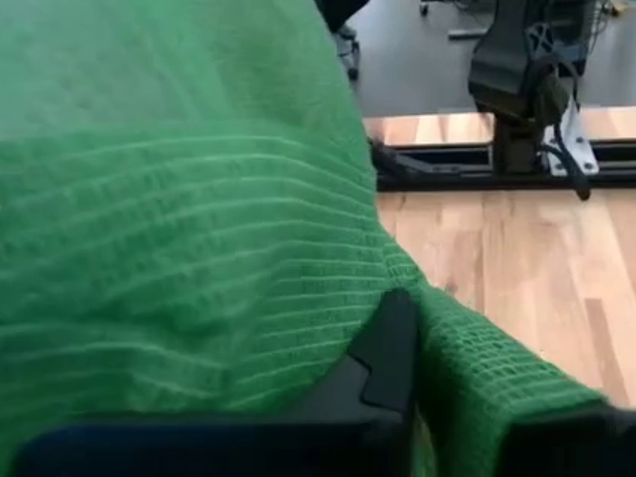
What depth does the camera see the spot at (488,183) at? approximately 21.4 inches
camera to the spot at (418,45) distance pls approximately 114.6 inches
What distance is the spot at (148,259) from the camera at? approximately 2.9 inches
